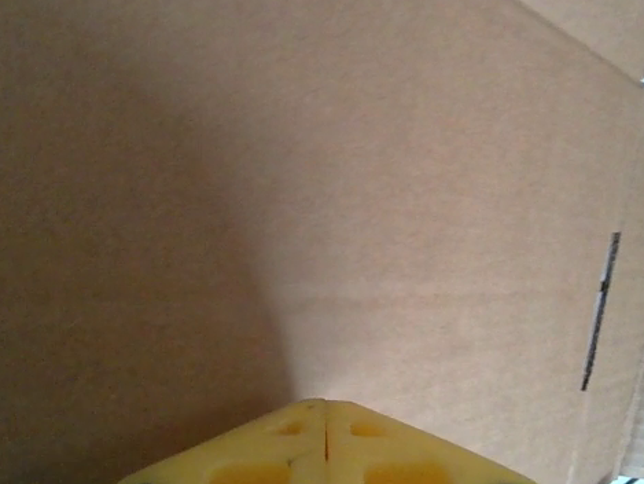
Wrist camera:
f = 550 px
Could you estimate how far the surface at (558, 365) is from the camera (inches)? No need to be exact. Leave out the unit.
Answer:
7
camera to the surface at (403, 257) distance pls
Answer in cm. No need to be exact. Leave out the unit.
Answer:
12
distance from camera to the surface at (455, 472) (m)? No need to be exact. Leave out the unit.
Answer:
0.07
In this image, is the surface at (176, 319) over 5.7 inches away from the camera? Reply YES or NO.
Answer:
NO.
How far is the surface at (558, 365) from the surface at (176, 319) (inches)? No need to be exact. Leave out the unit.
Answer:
6
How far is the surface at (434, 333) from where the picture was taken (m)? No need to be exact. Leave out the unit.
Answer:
0.13
